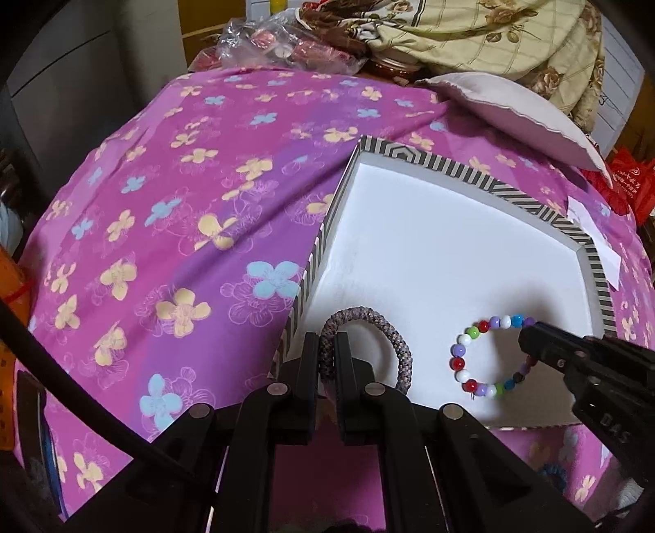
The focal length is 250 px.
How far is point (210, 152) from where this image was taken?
257 mm

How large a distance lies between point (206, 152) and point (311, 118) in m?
0.15

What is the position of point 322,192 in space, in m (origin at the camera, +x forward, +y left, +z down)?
(0.223, 0.005, -0.076)

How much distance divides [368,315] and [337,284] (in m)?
0.04

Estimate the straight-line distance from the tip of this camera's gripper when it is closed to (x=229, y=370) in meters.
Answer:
0.07

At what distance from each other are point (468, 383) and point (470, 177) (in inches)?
7.73

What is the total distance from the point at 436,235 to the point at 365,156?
0.357 ft

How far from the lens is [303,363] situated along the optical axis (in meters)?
0.09

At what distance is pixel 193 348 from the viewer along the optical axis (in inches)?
5.87

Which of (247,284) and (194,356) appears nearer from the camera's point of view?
(194,356)

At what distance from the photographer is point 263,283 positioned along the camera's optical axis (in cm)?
17.6

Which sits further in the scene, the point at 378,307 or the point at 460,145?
the point at 460,145

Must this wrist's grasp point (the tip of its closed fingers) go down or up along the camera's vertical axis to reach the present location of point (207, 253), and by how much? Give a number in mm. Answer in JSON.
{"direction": "up", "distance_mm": 51}

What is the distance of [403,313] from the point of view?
0.17 metres

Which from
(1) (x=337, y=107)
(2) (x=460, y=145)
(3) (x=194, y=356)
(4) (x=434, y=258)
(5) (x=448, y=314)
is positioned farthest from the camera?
(1) (x=337, y=107)

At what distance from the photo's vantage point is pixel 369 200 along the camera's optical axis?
0.722 ft

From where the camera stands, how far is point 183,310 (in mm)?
161

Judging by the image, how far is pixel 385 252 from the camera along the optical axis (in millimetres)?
193

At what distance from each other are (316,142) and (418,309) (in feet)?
0.71

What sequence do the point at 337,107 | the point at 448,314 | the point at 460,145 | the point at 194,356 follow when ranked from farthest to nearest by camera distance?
the point at 337,107
the point at 460,145
the point at 448,314
the point at 194,356

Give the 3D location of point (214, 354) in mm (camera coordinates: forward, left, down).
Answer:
(149, 75, 52)

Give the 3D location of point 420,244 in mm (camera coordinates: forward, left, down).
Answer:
(199, -77, -25)

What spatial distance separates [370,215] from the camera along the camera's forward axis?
21.1 cm

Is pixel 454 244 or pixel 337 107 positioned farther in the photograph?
pixel 337 107

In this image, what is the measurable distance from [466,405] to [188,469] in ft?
0.54

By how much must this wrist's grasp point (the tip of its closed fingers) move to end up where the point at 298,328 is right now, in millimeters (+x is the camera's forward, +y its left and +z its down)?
(17, 17, -3)

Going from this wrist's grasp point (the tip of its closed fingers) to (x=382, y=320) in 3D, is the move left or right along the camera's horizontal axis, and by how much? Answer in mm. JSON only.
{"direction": "right", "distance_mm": 31}
